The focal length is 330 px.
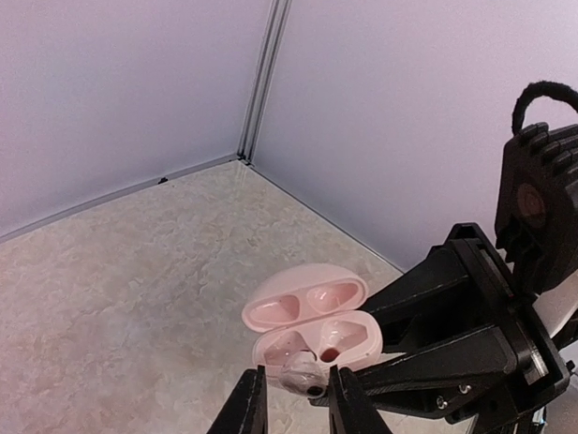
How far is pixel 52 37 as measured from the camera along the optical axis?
1.146 ft

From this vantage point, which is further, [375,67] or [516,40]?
[375,67]

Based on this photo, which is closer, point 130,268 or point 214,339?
point 214,339

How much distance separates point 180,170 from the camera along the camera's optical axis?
726 millimetres

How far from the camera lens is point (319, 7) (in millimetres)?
598

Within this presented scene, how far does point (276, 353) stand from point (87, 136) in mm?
554

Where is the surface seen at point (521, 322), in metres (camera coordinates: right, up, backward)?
(0.097, -0.044, -0.109)

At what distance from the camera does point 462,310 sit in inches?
5.20

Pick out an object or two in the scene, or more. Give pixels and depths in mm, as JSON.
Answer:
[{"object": "charging case", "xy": [316, 332], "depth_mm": 114}]

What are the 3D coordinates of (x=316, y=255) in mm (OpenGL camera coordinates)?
(49, -69, -591)

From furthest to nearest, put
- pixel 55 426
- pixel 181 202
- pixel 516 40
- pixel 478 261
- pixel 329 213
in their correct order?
pixel 329 213
pixel 181 202
pixel 516 40
pixel 55 426
pixel 478 261

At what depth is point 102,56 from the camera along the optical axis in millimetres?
436

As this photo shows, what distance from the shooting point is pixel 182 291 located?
45.3 centimetres

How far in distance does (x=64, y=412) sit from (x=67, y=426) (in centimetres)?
1.8

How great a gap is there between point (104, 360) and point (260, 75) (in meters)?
0.666

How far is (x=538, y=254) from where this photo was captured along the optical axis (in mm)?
85

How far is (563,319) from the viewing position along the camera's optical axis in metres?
0.100

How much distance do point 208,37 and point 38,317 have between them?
1.865ft
